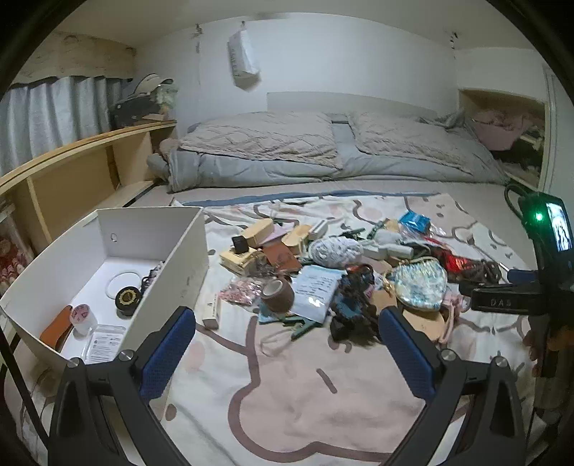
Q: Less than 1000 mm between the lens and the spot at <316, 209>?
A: Yes.
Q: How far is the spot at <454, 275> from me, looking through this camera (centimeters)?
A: 29.7 cm.
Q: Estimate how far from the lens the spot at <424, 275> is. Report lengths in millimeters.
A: I'd say 291 mm.
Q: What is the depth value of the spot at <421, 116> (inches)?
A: It's about 41.4 in away.
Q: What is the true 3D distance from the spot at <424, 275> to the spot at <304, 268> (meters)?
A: I'd say 0.195 m.
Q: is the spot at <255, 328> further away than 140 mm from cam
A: Yes.
